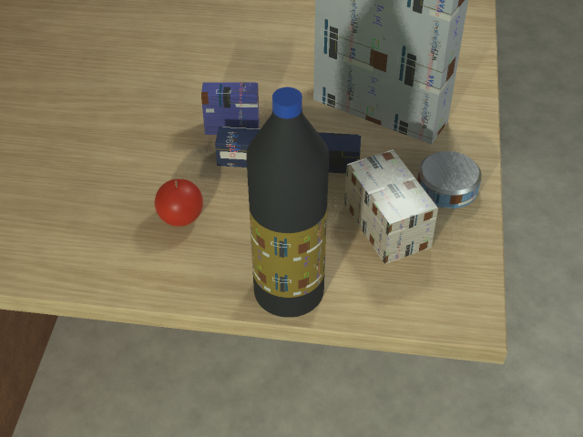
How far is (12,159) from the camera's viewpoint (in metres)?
1.280

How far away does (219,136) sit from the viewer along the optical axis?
4.094 feet

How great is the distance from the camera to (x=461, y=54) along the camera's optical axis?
144.3 cm

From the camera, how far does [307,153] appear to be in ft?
3.003

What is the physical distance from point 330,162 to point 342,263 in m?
0.167

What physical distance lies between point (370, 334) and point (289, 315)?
0.331 ft

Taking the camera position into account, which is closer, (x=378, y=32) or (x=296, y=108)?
(x=296, y=108)

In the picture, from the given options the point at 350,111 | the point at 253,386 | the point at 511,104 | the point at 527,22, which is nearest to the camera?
the point at 350,111

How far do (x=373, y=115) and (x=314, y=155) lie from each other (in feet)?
1.376

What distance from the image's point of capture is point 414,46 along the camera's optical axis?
1.197 m

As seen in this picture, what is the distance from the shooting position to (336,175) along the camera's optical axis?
1257 mm

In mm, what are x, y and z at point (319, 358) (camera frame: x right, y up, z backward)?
(62, -310, -1984)

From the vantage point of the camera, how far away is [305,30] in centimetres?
148.8

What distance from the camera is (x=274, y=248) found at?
0.999 meters

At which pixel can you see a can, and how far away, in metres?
(450, 178), 1.202 metres

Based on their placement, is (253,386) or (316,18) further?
(253,386)

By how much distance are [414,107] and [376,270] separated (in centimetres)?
26.6

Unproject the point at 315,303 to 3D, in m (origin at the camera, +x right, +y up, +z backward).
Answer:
(0.030, -0.104, -1.094)
